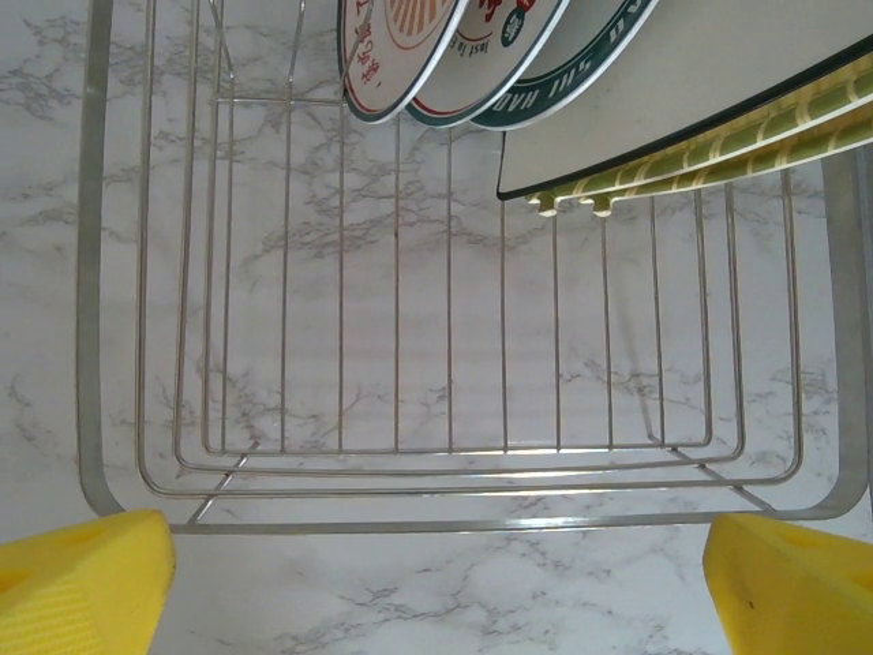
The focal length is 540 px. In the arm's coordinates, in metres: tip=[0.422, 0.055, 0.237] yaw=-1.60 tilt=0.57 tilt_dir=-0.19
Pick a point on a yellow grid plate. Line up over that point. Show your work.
Yellow grid plate: pixel (716, 148)
Where the gripper would land: (401, 442)
Offset right in the image ≈ 0.127 m
Offset up in the image ≈ 0.129 m
Image right, in the arm's axes = (cos(yaw), sin(yaw)) = (cos(-1.60), sin(-1.60)) = (-0.029, -1.000)
Image up, in the arm's axes = (-sin(yaw), cos(yaw)) = (1.000, -0.029)
Move = offset right · image right + offset up · image up = 0.127 · (-0.029, -1.000) + 0.129 · (1.000, -0.029) = (0.125, -0.131) m
Target = tip + move = (0.422, 0.055) + (0.125, -0.131) = (0.547, -0.076) m
Length of the move = √(0.125² + (-0.131)²) = 0.181 m
Lined up before moving (within 0.02 m)? 0.181 ≥ 0.02, so no
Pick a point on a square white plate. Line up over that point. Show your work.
Square white plate: pixel (682, 96)
Where the gripper would land: (401, 442)
Offset right in the image ≈ 0.107 m
Offset up in the image ≈ 0.144 m
Image right, in the arm's axes = (cos(yaw), sin(yaw)) = (cos(-1.60), sin(-1.60)) = (-0.029, -1.000)
Image up, in the arm's axes = (-sin(yaw), cos(yaw)) = (1.000, -0.029)
Move = offset right · image right + offset up · image up = 0.107 · (-0.029, -1.000) + 0.144 · (1.000, -0.029) = (0.141, -0.111) m
Target = tip + move = (0.422, 0.055) + (0.141, -0.111) = (0.563, -0.056) m
Length of the move = √(0.141² + (-0.111)²) = 0.179 m
Lined up before moving (within 0.02 m)? 0.179 ≥ 0.02, so no
